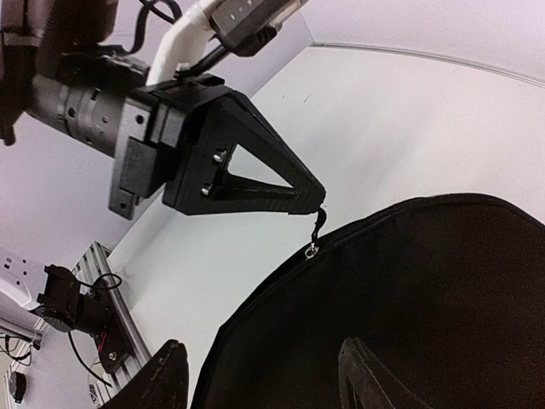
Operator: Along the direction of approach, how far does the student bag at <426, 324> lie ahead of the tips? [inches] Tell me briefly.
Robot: About 2.0 inches along the axis.
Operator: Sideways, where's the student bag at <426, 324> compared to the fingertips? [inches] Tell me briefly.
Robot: Close to 4.1 inches right.
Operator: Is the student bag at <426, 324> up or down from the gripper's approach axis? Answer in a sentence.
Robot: The gripper should go down.
